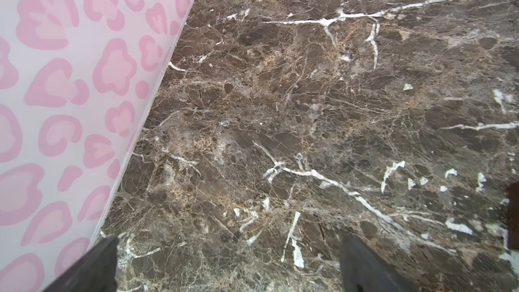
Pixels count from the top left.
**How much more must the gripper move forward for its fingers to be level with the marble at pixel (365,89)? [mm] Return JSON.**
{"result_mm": 229}

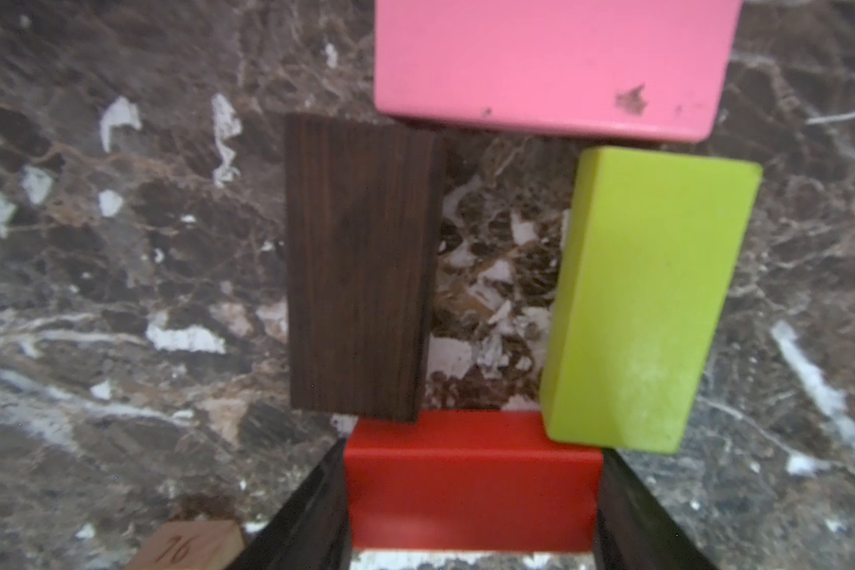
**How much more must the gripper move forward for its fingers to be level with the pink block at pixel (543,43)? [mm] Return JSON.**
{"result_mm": 5}

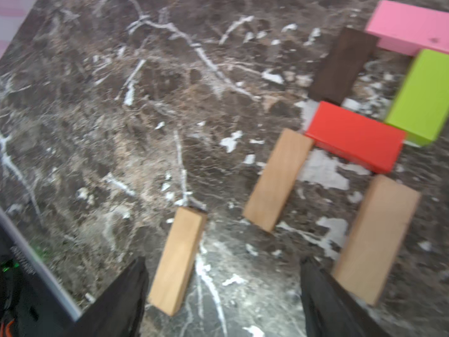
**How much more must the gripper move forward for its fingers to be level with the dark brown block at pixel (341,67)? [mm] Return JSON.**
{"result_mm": 117}

